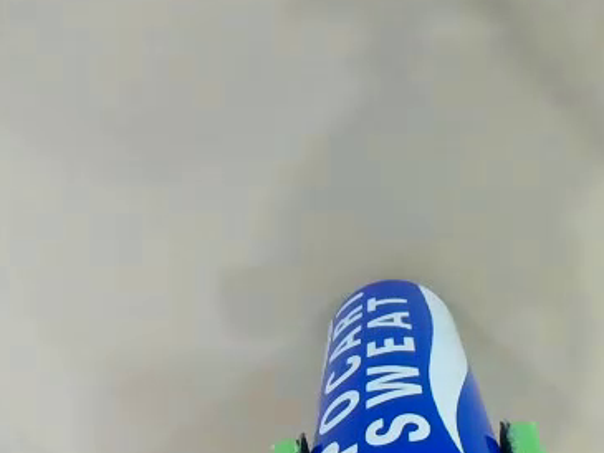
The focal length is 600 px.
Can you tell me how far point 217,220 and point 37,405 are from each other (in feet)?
0.45

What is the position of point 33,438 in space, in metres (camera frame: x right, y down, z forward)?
(-0.142, 0.104, 0.276)

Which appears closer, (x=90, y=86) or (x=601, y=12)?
(x=601, y=12)

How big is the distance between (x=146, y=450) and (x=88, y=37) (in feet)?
0.62

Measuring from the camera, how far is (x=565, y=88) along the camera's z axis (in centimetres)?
21.5

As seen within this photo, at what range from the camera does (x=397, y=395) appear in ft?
0.44

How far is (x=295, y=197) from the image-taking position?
23.6 centimetres

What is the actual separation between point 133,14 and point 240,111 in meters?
0.06

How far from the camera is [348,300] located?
0.23 metres

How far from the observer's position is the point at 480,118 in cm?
22.2

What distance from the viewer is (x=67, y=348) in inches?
10.29

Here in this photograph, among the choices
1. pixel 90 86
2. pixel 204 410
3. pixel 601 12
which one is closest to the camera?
pixel 601 12

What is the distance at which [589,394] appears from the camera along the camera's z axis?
24.1cm

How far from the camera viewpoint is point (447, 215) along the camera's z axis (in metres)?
0.23

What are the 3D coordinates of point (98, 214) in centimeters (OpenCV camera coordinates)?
(-8.7, -0.7, 24.6)

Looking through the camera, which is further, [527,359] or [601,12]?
[527,359]

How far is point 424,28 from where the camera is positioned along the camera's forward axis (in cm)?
21.7

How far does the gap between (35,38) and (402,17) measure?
152 millimetres

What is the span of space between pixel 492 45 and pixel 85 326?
0.21m

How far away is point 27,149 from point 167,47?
76mm

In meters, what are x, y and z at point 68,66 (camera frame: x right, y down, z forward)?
(-0.098, -0.067, 0.233)

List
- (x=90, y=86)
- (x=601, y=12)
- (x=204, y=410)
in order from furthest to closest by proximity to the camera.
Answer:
(x=204, y=410)
(x=90, y=86)
(x=601, y=12)
